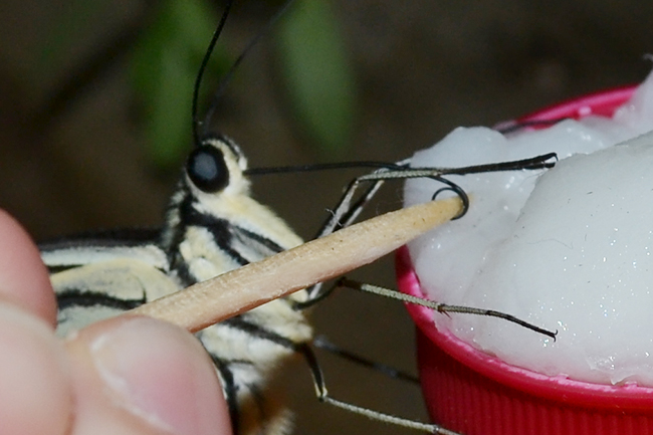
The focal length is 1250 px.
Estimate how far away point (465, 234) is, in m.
0.073
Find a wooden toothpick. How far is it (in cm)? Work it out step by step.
Position in the image: (297, 267)
Endpoints: (129, 312), (460, 204)
Span in pixels = sqrt((460 - 129)^2 + (312 - 204)^2) = 348 px
Actual span: about 1.9 cm
Depth = focal length * actual span / span in pixels = 1250 * 1.9 / 348 = 6.8 cm
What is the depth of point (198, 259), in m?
0.088
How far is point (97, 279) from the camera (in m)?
0.091
